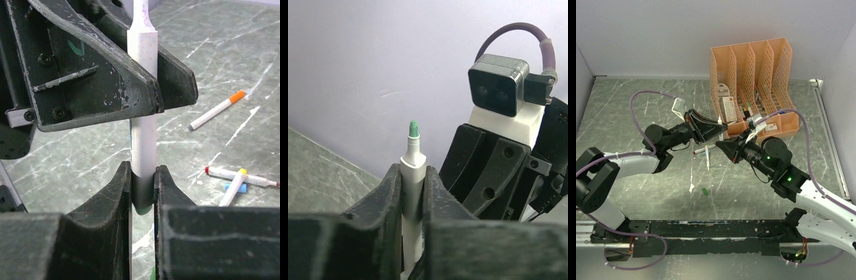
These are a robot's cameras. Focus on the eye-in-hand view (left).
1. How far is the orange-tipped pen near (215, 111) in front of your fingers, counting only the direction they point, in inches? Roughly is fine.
10 in
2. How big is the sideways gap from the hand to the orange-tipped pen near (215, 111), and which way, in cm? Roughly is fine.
11 cm to the right
